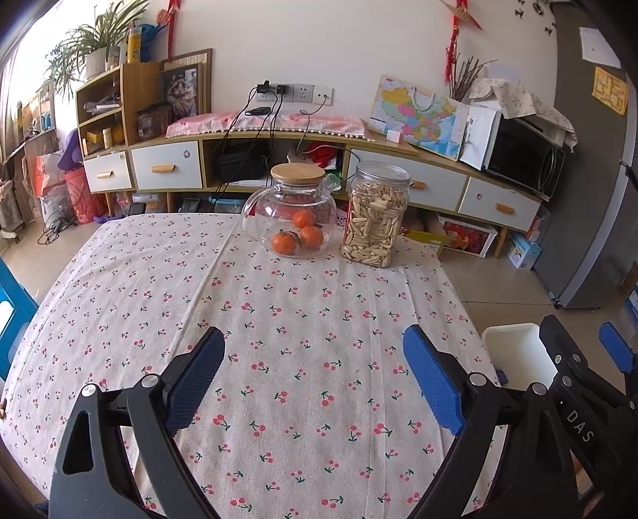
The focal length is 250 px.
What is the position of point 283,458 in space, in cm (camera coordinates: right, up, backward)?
(-2.8, -17.7, -17.2)

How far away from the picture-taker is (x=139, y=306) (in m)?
0.279

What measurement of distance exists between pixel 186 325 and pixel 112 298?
0.504 feet

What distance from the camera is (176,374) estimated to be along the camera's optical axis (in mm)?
69

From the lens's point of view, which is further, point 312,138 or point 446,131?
point 446,131

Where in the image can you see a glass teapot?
(290, 216)

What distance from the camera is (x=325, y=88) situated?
866mm

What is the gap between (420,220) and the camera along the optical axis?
1.081m

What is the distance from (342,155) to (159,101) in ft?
3.187

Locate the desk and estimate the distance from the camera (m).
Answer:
[278, 319], 0.300 m

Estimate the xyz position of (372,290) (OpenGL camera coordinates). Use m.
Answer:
(0.086, -0.039, -0.351)

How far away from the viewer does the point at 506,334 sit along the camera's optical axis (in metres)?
0.370

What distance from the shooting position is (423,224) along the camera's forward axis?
107.0 centimetres

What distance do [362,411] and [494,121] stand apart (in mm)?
983

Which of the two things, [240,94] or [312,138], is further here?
[240,94]

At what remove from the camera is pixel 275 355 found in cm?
26.0

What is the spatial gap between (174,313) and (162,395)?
25.8 centimetres

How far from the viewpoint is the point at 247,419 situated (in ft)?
0.652

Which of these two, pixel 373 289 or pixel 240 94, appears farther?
pixel 240 94
